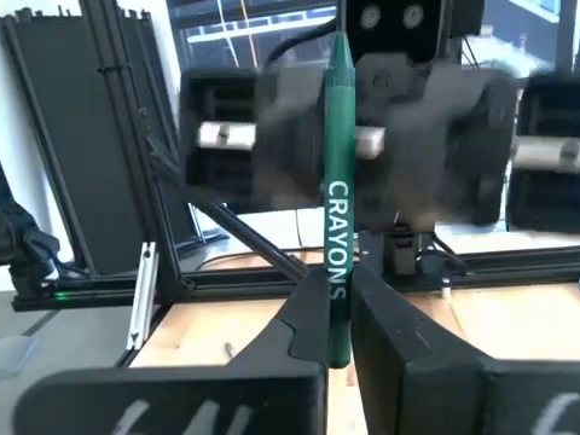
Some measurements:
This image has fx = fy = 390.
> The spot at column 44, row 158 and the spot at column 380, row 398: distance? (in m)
3.256 m
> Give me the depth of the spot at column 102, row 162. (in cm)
283.4 cm
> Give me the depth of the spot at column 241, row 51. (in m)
3.326 m
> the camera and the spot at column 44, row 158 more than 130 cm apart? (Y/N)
Y
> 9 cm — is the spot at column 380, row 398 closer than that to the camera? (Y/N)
Y
